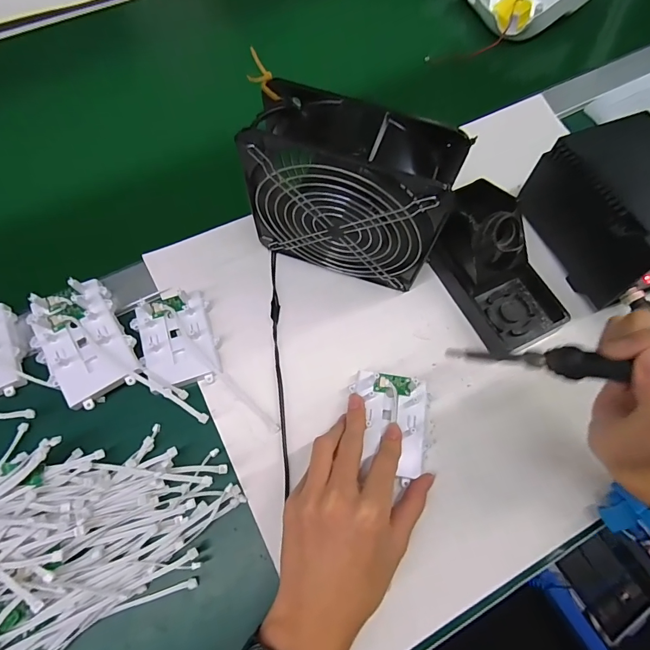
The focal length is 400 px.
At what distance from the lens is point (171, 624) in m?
0.29

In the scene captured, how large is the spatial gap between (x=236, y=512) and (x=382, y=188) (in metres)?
0.26

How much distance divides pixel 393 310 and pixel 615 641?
0.66m

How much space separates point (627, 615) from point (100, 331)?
83.1 cm

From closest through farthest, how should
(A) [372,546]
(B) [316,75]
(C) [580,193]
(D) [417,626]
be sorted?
(A) [372,546]
(D) [417,626]
(C) [580,193]
(B) [316,75]

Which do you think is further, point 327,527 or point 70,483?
point 70,483

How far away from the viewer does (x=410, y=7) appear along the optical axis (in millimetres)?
607

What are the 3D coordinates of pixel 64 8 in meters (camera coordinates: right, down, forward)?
(-0.349, -0.424, 0.543)

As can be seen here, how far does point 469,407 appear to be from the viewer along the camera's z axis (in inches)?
13.84

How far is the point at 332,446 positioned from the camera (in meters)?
0.29

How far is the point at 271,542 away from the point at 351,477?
87 millimetres

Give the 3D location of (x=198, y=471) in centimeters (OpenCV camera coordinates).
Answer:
(-9.8, 11.4, 31.4)

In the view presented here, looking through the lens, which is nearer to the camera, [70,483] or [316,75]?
[70,483]

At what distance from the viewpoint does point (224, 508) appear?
31.1cm

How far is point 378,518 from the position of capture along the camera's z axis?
9.72 inches

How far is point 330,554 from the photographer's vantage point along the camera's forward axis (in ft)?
0.82

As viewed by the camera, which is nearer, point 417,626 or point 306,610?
point 306,610

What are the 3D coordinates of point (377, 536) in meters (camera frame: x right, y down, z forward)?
(0.033, 0.130, 0.250)

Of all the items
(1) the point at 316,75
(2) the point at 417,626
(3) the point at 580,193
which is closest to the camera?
(2) the point at 417,626

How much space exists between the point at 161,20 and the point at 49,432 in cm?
62.5

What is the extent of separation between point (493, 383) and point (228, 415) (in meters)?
0.23

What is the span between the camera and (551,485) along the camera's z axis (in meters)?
0.32

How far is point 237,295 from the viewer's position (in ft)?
1.27
